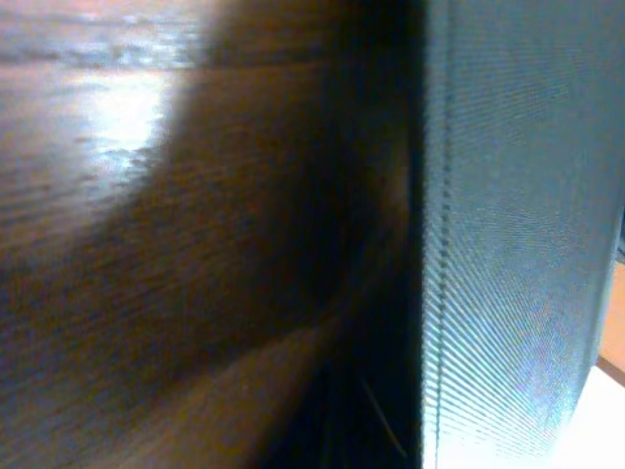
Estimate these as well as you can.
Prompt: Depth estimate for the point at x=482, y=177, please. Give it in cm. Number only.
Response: 7

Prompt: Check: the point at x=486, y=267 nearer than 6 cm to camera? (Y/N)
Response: N

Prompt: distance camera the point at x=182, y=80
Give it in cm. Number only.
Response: 4

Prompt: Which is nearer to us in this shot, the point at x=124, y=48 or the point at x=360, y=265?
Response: point at x=124, y=48

